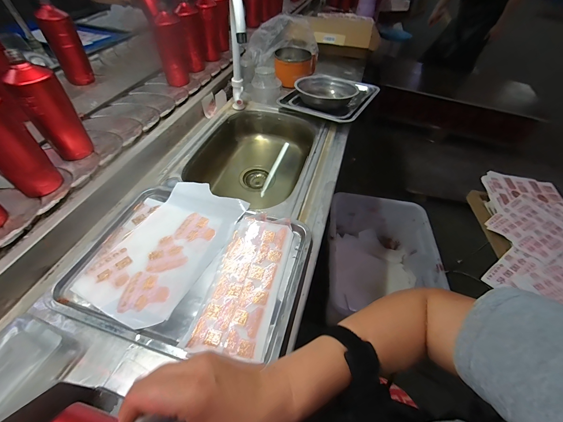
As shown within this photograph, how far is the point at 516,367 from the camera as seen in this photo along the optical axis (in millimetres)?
189

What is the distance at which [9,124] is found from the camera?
45.1cm

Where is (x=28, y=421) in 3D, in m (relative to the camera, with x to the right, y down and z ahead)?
(-0.235, 0.196, 0.238)

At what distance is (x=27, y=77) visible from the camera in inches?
18.74

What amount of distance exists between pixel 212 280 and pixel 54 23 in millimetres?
880

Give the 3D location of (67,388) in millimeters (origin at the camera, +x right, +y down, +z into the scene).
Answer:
(-235, 195, 281)

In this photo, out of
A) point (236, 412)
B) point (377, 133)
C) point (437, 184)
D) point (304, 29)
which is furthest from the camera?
point (377, 133)

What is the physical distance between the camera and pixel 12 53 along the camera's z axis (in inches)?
18.62

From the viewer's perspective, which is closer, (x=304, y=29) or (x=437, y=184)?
(x=304, y=29)

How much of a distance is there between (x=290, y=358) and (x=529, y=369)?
17.9 centimetres

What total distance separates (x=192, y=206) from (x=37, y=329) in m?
0.294

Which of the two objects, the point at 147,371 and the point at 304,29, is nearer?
the point at 147,371

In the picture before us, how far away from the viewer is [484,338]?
0.220 m

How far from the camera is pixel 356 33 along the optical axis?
108.7 centimetres

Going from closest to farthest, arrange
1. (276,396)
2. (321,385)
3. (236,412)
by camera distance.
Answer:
(236,412) < (276,396) < (321,385)

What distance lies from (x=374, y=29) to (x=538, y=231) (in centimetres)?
99.1

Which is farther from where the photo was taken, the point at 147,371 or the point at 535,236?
the point at 535,236

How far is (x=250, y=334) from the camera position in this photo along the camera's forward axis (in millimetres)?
386

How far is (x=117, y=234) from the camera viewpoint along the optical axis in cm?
49.4

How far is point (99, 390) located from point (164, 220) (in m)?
0.284

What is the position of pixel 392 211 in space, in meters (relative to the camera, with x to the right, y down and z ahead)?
(0.513, 0.003, 1.185)

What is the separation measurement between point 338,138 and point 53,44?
0.886 m

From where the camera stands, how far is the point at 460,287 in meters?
1.210
